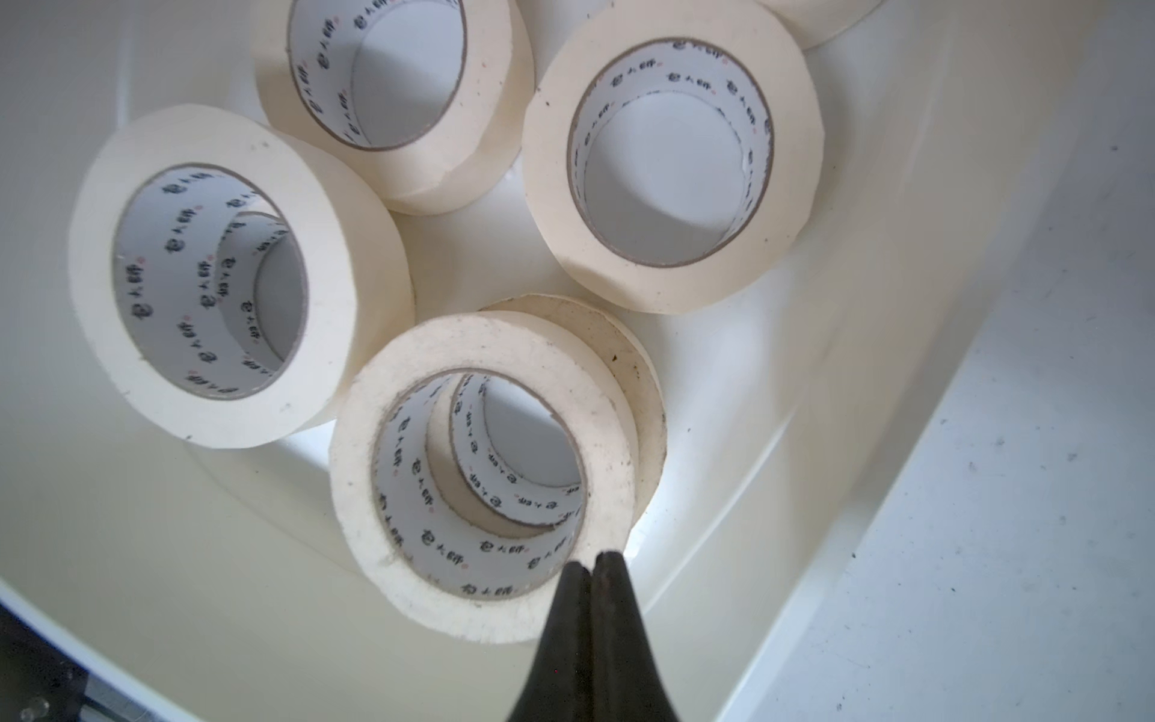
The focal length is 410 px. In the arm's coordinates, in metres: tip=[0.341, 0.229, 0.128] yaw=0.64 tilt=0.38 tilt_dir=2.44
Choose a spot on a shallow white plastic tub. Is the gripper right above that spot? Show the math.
Shallow white plastic tub: at (178, 565)
Going straight down, the gripper lands at: (607, 514)
Gap right in the picture ≈ -0.205 m
Gap up in the picture ≈ -0.052 m
Picture right, in the arm's axes = (cos(yaw), sin(yaw)) = (cos(0.64), sin(0.64)) = (0.802, 0.597)
Picture up, in the arm's axes = (-sin(yaw), cos(yaw)) = (-0.597, 0.802)
Move = gap right × picture right + gap up × picture up = -0.205 × (0.802, 0.597) + (-0.052) × (-0.597, 0.802) = (-0.133, -0.164) m
Target = tip + move = (0.341, 0.229) + (-0.133, -0.164) = (0.208, 0.065) m
Length of the move = √((-0.133)² + (-0.164)²) = 0.211 m
Lined up (within 0.02 m)? 0.211 ≥ 0.02, so no
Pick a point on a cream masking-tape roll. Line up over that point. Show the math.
Cream masking-tape roll: at (238, 307)
Going straight down, the gripper lands at: (607, 514)
Gap right in the picture ≈ -0.188 m
Gap up in the picture ≈ 0.063 m
Picture right, in the arm's axes = (cos(yaw), sin(yaw)) = (cos(0.64), sin(0.64)) = (0.802, 0.597)
Picture up, in the arm's axes = (-sin(yaw), cos(yaw)) = (-0.597, 0.802)
Move = gap right × picture right + gap up × picture up = -0.188 × (0.802, 0.597) + 0.063 × (-0.597, 0.802) = (-0.188, -0.062) m
Target = tip + move = (0.341, 0.229) + (-0.188, -0.062) = (0.153, 0.167) m
Length of the move = √((-0.188)² + (-0.062)²) = 0.198 m
Lined up before moving (within 0.02 m)? 0.198 ≥ 0.02, so no
